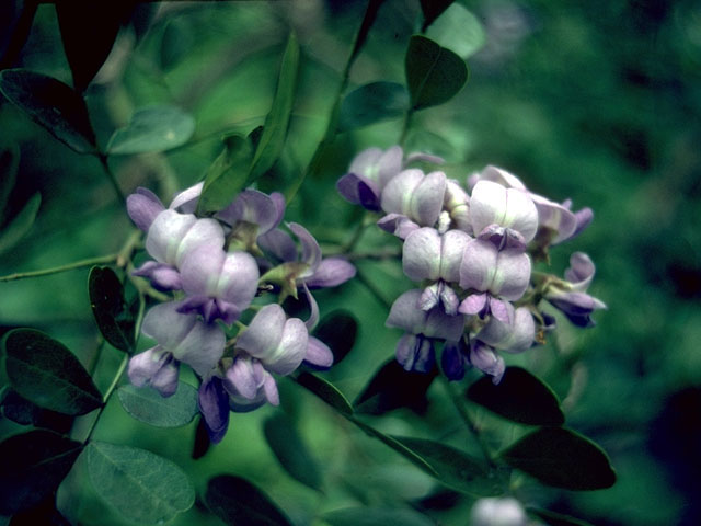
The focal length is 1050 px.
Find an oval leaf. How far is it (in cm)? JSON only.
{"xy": [561, 459], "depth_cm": 24.3}
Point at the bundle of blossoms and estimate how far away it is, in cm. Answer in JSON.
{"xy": [470, 260], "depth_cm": 22.5}
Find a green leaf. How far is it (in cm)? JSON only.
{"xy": [277, 114], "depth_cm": 21.3}
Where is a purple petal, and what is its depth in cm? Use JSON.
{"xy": [144, 207], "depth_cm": 22.1}
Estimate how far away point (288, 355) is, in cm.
21.8
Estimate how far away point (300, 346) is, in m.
0.22
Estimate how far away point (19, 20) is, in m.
0.24
